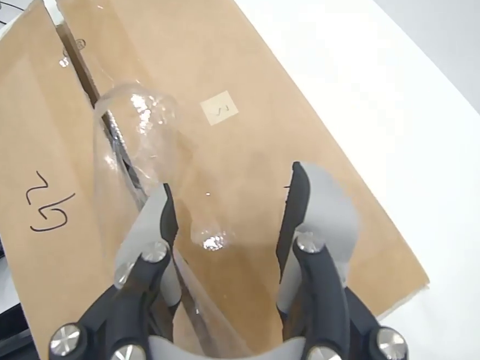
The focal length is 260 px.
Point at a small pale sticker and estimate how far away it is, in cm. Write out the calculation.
Location: (220, 107)
Edge pixels: (205, 115), (233, 101)
Apparent span = √((233 − 205)² + (115 − 101)²) = 31 px
Physical span ≈ 2.1 cm
Depth = focal length × physical span ÷ apparent span = 260 × 2.1 ÷ 31 = 17.6 cm
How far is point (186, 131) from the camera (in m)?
0.17
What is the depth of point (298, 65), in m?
0.35
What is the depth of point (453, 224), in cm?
28.1
